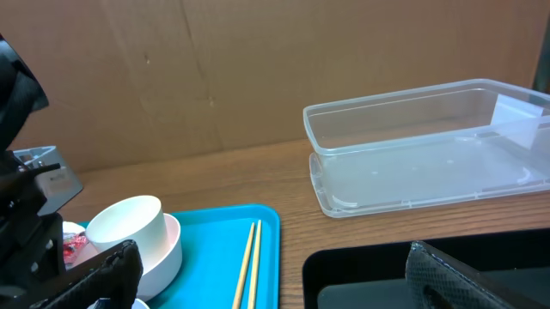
the on-screen vertical direction for getting the small cup to the white bowl at (157, 277) is down
On the horizontal axis of the image, the gripper is positioned relative to the white bowl at (157, 277) on the right.
From the jaws, the small cup is off to the left as seen in the photo.
